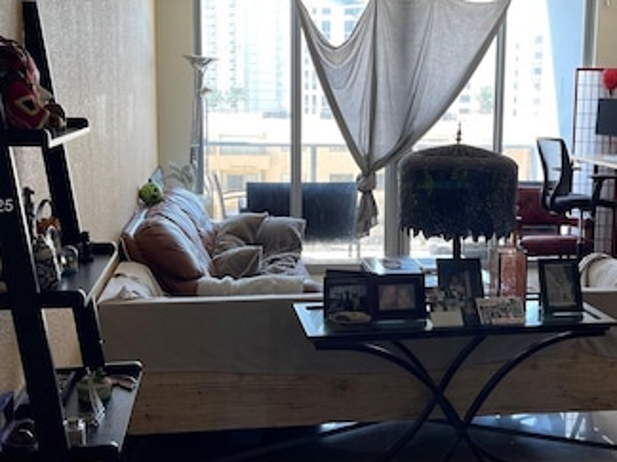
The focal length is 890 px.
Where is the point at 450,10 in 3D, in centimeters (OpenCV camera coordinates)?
(108, -168, 667)

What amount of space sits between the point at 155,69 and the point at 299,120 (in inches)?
46.5

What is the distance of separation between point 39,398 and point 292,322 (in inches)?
64.8

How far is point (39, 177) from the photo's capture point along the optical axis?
254cm

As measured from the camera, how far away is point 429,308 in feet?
10.3

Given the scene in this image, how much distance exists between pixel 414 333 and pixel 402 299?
159 mm

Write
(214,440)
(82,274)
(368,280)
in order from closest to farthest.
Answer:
(82,274), (368,280), (214,440)

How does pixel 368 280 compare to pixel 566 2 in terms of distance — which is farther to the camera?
pixel 566 2

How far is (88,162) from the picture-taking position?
3.38 meters

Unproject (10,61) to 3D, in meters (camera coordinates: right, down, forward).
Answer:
(-0.60, -0.35, 1.85)

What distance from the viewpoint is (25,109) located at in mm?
1829

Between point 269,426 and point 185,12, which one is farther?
point 185,12

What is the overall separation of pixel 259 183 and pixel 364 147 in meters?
0.92

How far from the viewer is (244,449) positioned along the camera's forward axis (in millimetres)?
3778

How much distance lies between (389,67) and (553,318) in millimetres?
3966

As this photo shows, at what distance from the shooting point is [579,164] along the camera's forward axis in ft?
23.9

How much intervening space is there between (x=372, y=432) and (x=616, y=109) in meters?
3.88

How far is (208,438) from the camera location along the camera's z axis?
3906 millimetres

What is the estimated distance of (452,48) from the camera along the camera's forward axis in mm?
6737

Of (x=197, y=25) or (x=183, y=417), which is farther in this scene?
(x=197, y=25)

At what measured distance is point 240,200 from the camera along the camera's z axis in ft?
23.8

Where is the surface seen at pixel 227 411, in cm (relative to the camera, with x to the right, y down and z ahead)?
(-30, 69, 343)

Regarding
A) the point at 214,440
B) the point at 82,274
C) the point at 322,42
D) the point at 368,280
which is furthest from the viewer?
the point at 322,42
